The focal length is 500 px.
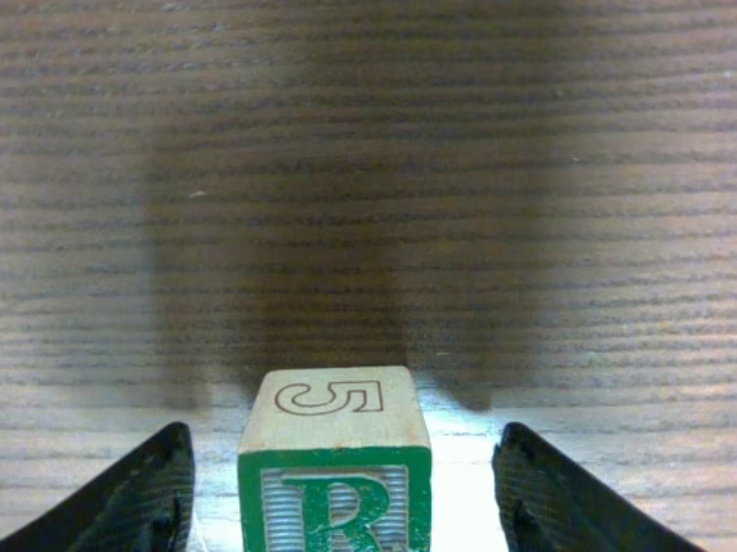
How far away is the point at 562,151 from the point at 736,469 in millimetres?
82

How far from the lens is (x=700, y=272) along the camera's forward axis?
103mm

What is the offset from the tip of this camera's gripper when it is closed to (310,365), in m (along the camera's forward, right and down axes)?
(0.009, -0.006, -0.015)

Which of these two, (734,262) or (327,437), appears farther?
(734,262)

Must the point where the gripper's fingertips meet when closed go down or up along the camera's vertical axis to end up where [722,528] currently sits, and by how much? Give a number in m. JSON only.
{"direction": "down", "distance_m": 0.024}

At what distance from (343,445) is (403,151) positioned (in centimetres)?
5.4

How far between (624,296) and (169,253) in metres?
0.092

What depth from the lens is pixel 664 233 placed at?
10.1 centimetres

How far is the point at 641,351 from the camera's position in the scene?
0.107 metres

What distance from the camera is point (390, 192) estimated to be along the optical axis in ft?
0.317

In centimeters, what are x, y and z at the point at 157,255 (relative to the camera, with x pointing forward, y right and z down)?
(9.7, -4.2, -0.4)

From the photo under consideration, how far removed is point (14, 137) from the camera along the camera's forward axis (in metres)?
0.091

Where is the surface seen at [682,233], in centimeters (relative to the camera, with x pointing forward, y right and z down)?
(10.1, 6.2, -0.8)

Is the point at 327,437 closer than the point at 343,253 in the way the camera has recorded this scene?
Yes

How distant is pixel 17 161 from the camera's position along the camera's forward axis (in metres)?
0.092

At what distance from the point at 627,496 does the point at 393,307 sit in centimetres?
6.9

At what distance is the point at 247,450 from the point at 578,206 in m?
0.075

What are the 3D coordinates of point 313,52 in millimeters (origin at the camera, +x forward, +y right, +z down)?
(90, -10, -41)

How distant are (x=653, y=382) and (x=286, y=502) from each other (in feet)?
0.264

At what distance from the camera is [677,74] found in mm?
95

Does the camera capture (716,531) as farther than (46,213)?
Yes

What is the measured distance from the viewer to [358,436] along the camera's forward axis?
78mm

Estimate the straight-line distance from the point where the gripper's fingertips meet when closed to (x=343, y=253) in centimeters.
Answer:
3.8

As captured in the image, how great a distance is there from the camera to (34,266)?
3.79 inches

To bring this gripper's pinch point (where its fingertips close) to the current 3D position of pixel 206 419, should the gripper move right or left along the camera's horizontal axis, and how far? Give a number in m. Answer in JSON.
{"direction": "left", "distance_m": 0.028}
